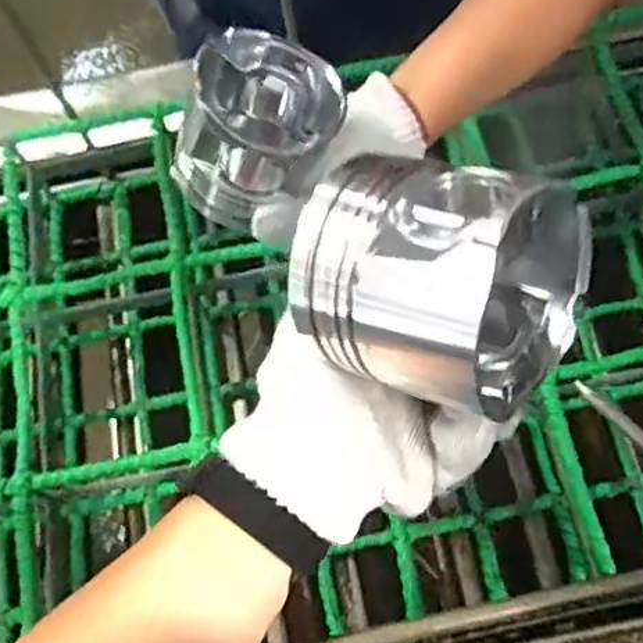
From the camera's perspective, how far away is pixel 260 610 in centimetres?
33.3

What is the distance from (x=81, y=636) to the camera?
31.4 centimetres

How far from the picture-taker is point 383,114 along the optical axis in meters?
0.55

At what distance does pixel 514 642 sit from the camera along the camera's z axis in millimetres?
555

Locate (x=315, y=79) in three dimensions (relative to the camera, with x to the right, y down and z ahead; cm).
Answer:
(-0.2, -15.6, 51.9)

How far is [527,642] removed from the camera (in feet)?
1.81

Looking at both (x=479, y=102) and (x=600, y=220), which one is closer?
(x=479, y=102)

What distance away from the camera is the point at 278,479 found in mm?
336

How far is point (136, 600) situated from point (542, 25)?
42.8 centimetres

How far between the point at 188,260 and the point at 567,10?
33.1 cm

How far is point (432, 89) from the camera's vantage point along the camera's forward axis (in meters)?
0.54

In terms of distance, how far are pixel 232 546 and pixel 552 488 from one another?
0.36 meters

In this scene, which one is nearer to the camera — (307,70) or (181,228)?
(307,70)

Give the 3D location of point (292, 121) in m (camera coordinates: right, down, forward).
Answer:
(-0.018, -0.132, 0.532)

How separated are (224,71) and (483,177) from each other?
0.883 ft

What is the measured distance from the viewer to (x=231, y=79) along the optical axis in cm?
51.4

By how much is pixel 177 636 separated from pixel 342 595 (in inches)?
12.65

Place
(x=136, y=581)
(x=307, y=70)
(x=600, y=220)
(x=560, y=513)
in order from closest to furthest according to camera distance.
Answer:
(x=136, y=581)
(x=307, y=70)
(x=560, y=513)
(x=600, y=220)

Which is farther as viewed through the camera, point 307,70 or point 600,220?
point 600,220

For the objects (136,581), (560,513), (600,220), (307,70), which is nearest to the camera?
(136,581)

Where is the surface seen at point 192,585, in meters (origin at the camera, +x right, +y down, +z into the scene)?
(-0.054, 0.112, 0.327)

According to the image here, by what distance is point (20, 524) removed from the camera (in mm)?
578
